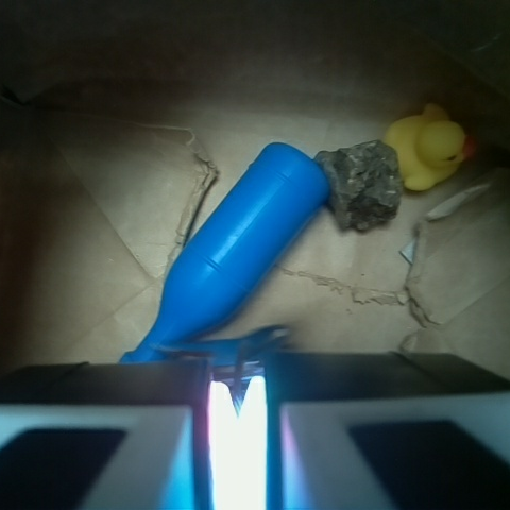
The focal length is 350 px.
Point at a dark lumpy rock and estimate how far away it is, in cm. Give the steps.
Location: (366, 184)
Endpoints: (329, 194), (401, 179)
Size in pixels = sqrt((401 - 329)^2 + (194 - 179)^2) = 74 px
True size ≈ 2.8 cm
Distance = focal length * true size / size in pixels = 350 * 2.8 / 74 = 13.2 cm
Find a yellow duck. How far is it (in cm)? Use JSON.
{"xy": [429, 147], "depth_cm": 13.1}
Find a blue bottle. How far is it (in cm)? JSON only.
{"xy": [241, 239], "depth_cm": 13.1}
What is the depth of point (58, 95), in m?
0.158
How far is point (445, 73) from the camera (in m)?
0.129
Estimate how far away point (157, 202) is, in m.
0.159
